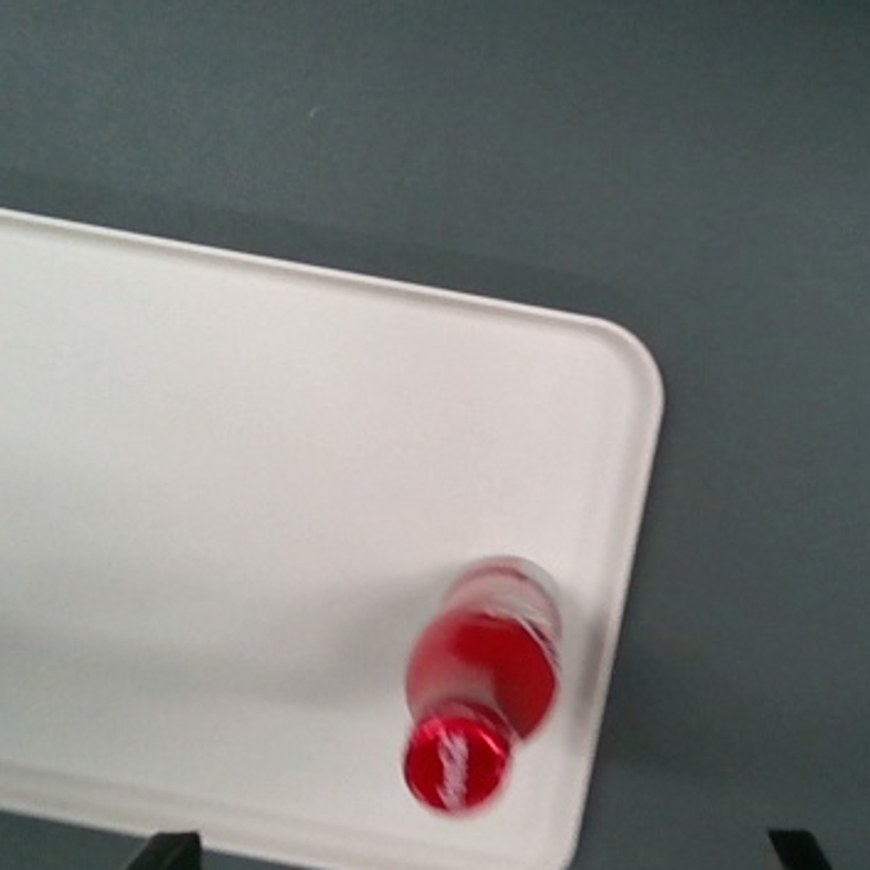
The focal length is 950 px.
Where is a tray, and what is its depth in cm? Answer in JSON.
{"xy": [102, 499], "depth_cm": 42.6}
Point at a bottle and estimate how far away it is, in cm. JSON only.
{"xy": [474, 681], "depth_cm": 28.4}
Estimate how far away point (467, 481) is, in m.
0.422
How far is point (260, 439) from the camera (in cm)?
42.2
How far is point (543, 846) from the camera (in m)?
0.441
